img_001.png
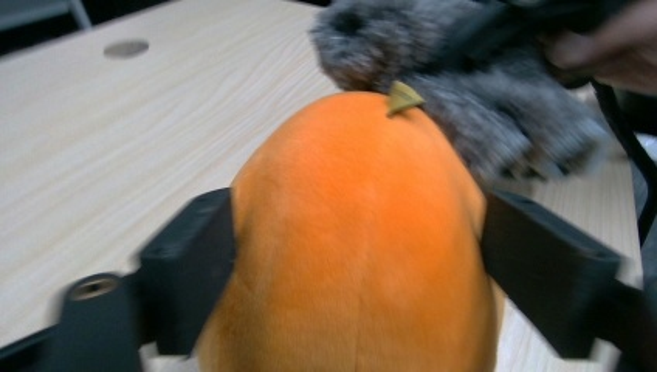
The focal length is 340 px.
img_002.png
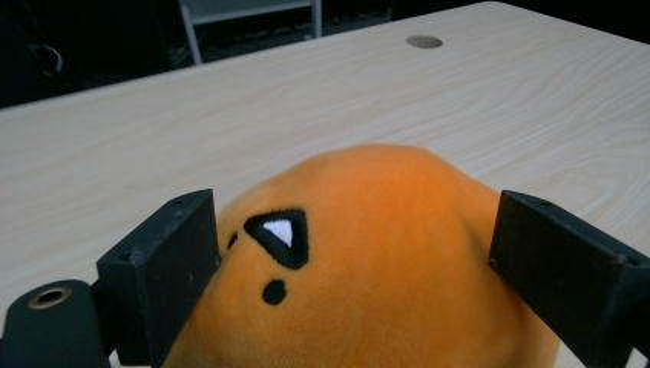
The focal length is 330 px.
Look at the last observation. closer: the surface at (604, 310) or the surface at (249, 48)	The surface at (604, 310).
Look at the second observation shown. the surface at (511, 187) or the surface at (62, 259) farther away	The surface at (511, 187).
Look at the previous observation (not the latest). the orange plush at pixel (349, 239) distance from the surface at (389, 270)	1.2 cm.
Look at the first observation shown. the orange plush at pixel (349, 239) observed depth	8.1 cm.
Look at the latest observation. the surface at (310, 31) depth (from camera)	214.8 cm.
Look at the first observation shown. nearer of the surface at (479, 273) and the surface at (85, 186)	The surface at (479, 273).
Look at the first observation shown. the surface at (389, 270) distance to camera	7.9 cm.
